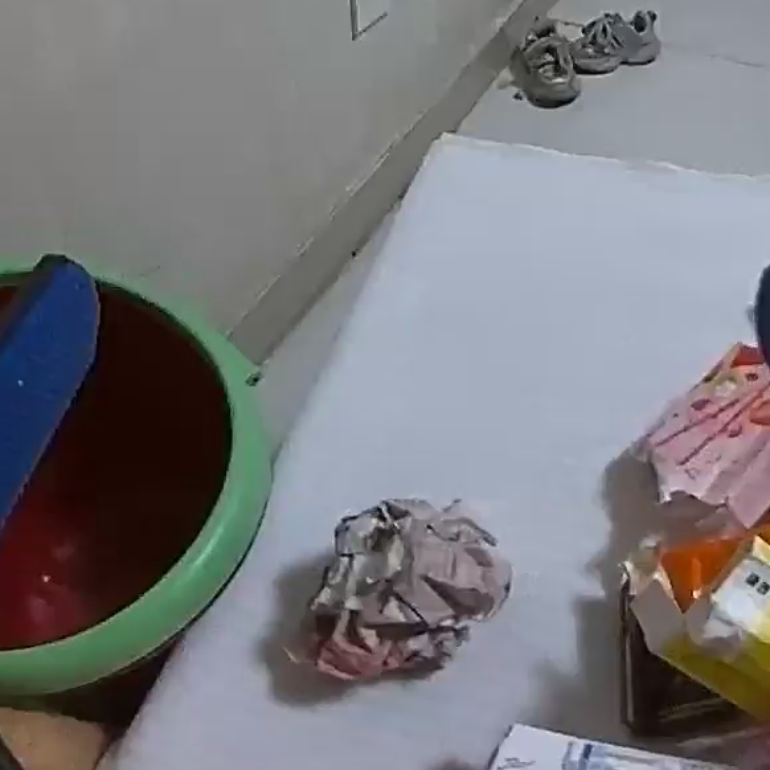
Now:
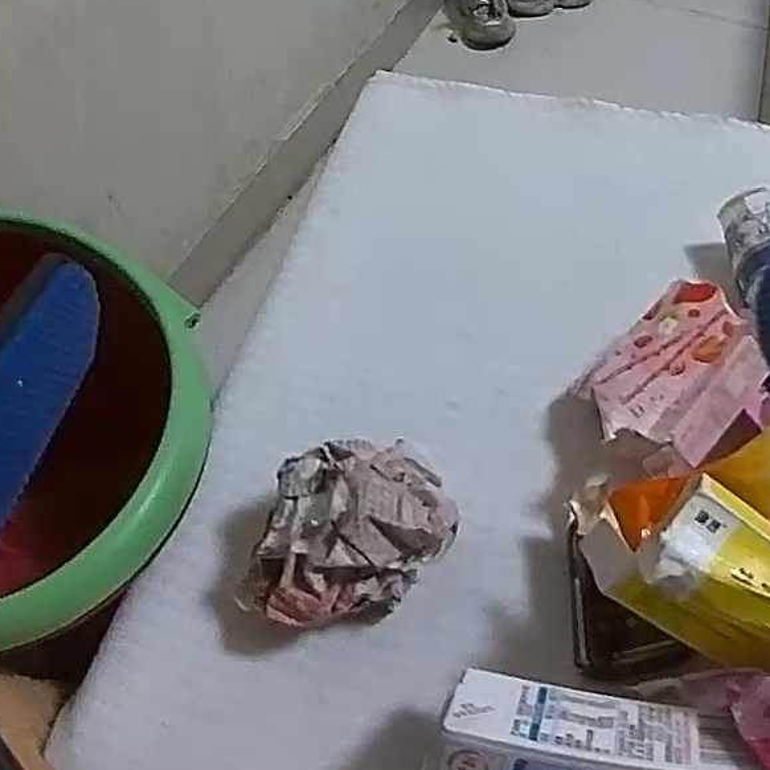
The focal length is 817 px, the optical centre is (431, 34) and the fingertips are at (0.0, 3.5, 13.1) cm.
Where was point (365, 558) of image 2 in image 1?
[417, 615]
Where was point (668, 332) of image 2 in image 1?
[726, 395]
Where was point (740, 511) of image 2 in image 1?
out of view
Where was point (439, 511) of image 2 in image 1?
[493, 570]
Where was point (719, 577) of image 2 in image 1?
[766, 638]
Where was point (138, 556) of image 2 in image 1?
[191, 606]
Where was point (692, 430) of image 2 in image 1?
[747, 492]
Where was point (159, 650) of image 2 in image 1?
[209, 697]
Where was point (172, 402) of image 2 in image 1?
[232, 458]
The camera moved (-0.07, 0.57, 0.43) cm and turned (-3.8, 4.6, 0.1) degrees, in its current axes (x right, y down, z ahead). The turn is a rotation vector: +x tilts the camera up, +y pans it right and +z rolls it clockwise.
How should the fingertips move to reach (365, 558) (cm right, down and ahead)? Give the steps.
Match in image 1: (417, 615)
Lens distortion: too large to triangulate
Estimated depth ≈ 24.3 cm
Right of the camera ≈ -2.3 cm
Down from the camera ≈ 18.4 cm
Offset = (right, down, depth) − fingertips = (-2.3, 18.4, 24.3) − (0.0, 3.5, 13.1) = (-2.3, 14.9, 11.2) cm
Between the fingers? no
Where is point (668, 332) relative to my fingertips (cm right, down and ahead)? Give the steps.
Match in image 1: (726, 395)
Lens distortion: too large to triangulate
Estimated depth ≈ 32.9 cm
Right of the camera ≈ 10.4 cm
Down from the camera ≈ 13.0 cm
Offset = (right, down, depth) − fingertips = (10.4, 13.0, 32.9) − (0.0, 3.5, 13.1) = (10.4, 9.5, 19.8) cm
Between the fingers? no
